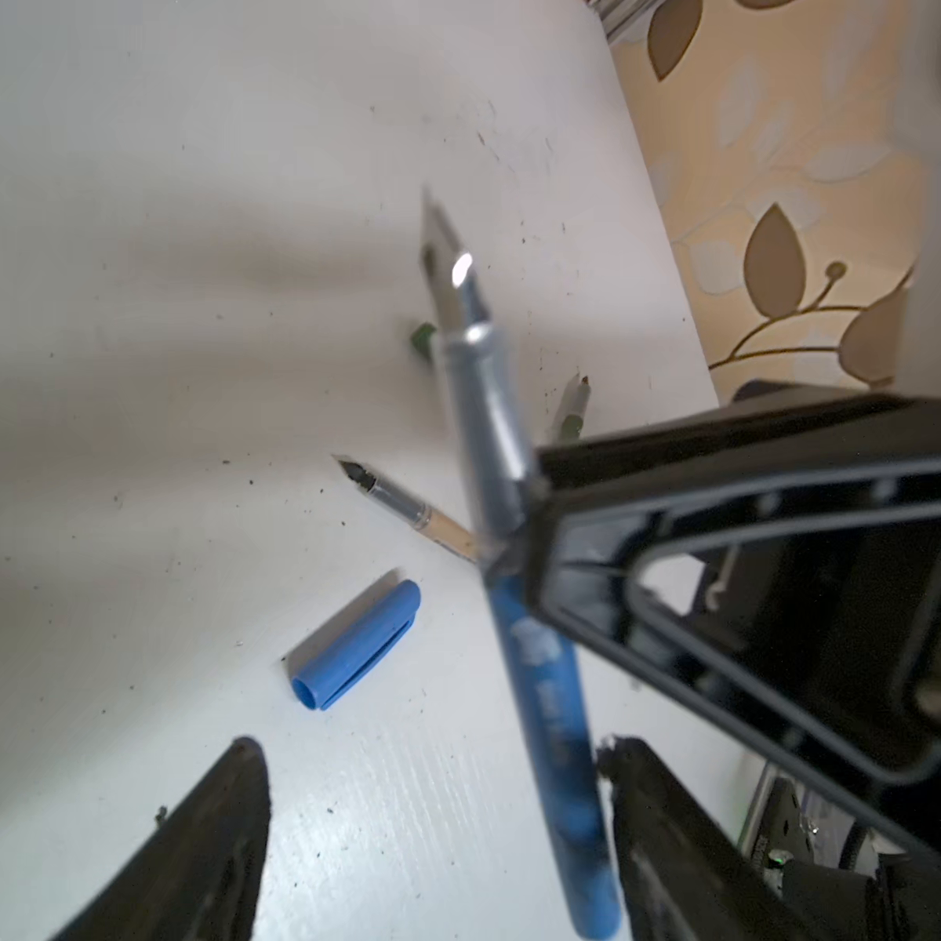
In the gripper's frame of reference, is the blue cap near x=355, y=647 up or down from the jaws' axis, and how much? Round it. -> The up/down offset of the blue cap near x=355, y=647 from the tool axis, in gripper coordinates, is 0.05 m down.
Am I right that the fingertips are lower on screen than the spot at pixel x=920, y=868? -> No.
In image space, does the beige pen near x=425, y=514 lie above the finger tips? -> Yes.
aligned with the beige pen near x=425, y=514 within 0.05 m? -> yes
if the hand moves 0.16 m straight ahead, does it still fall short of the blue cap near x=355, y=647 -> no
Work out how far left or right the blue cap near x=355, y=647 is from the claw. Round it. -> Looks like 0.03 m left.
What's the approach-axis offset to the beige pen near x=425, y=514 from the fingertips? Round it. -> Roughly 0.13 m.
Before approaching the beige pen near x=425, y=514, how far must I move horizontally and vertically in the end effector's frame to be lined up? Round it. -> The gripper should go 0.01 m left and 0.03 m down.
